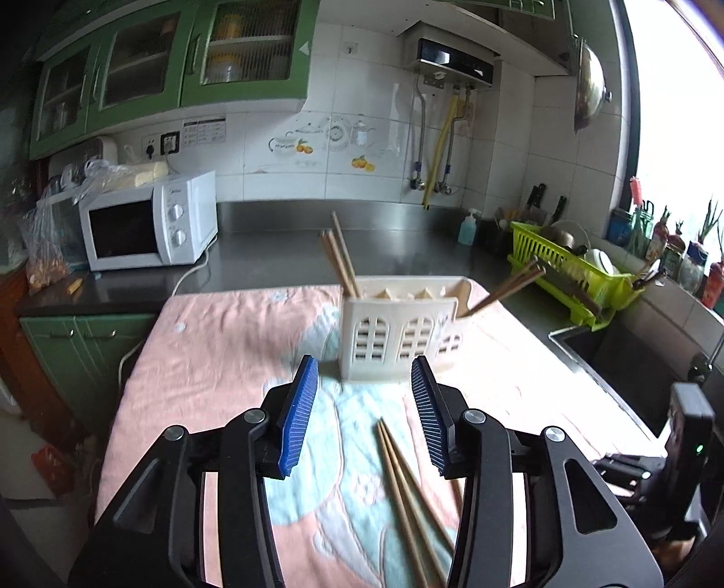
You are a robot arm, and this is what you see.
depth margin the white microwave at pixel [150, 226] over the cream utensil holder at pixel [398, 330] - 24.2 centimeters
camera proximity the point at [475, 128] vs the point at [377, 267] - the point at [377, 267]
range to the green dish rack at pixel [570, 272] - 64.0 centimeters
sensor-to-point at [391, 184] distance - 112.2 centimeters
